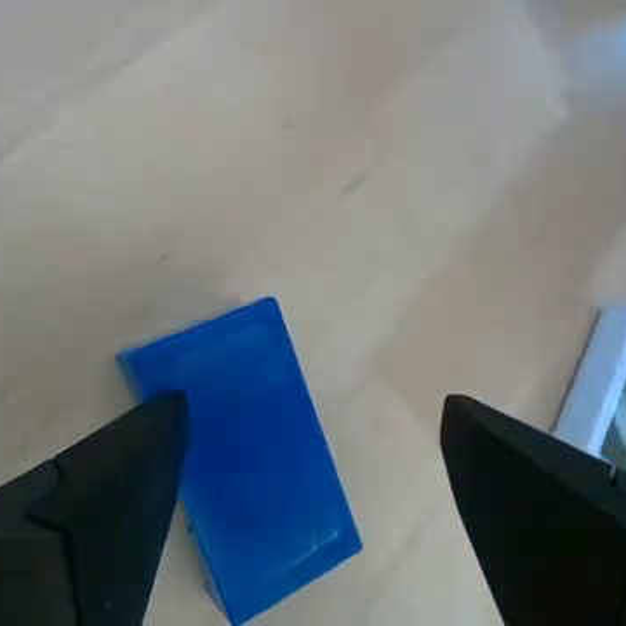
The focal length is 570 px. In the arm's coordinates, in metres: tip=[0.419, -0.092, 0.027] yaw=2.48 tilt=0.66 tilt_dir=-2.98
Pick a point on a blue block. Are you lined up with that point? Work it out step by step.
Blue block: pixel (246, 454)
Spot straight below the gripper: (273, 413)
Offset right in the image ~ -0.006 m
Offset up in the image ~ -0.009 m
Image right, in the arm's axes = (cos(yaw), sin(yaw)) = (cos(2.48), sin(2.48)) = (-0.789, 0.614)
Image up, in the arm's axes = (-sin(yaw), cos(yaw)) = (-0.614, -0.789)
Move = offset right * image right + offset up * image up = -0.006 * (-0.789, 0.614) + (-0.009) * (-0.614, -0.789) = (0.010, 0.003) m
Goal = tip + move = (0.419, -0.092) + (0.010, 0.003) = (0.429, -0.089) m
Distance to move = sqrt(0.010**2 + 0.003**2) = 0.010 m
Lined up (within 0.02 m)? 0.010 < 0.02, so yes
